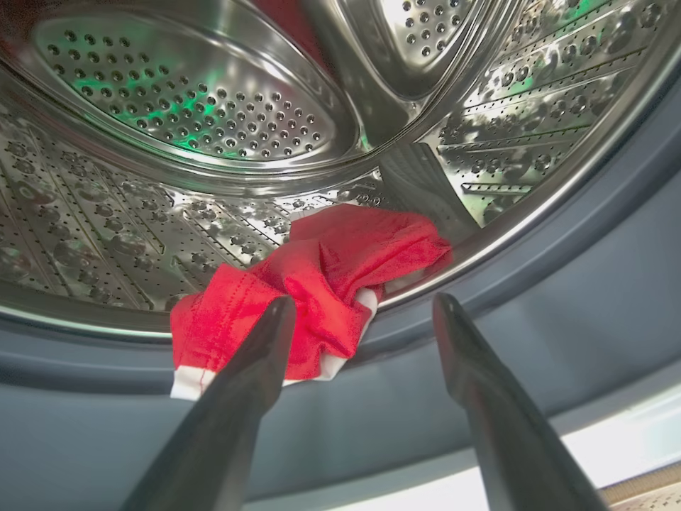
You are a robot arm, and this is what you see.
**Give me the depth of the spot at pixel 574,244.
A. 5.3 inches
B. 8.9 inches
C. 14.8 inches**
A

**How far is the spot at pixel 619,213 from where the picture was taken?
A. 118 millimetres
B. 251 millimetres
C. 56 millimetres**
A

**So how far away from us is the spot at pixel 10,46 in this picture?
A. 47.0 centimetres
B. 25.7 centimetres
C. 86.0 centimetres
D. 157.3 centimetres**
B

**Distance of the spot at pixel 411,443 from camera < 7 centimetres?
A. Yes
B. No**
B

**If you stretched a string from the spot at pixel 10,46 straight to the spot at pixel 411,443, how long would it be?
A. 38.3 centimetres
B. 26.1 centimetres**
A

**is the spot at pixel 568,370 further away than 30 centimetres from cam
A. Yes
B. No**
B

